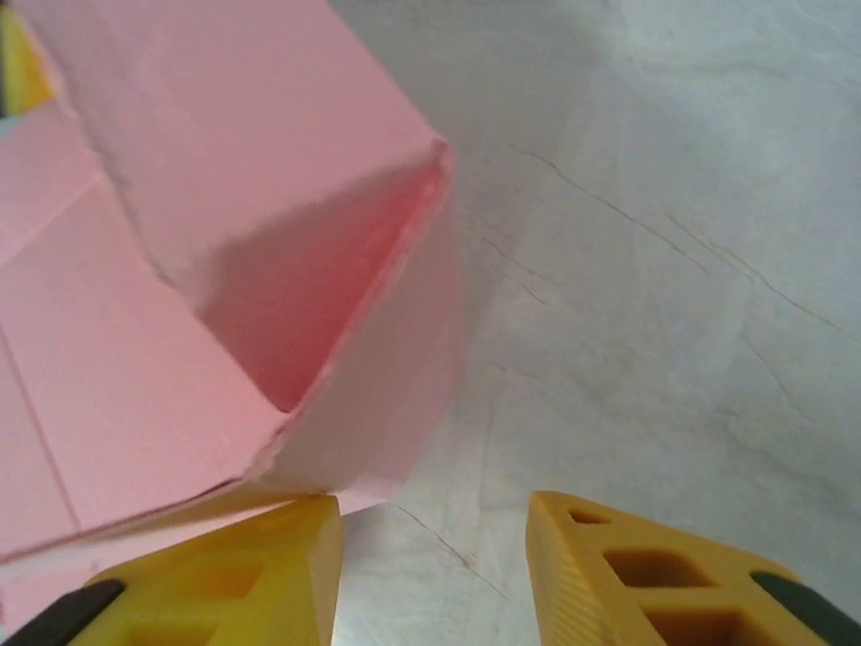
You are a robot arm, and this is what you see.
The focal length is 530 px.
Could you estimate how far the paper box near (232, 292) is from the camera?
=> 6.5 centimetres.
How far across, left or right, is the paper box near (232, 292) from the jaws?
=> 2.5 centimetres left.
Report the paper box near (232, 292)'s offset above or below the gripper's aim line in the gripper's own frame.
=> 4.7 centimetres up.
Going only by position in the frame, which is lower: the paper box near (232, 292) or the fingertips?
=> The fingertips.
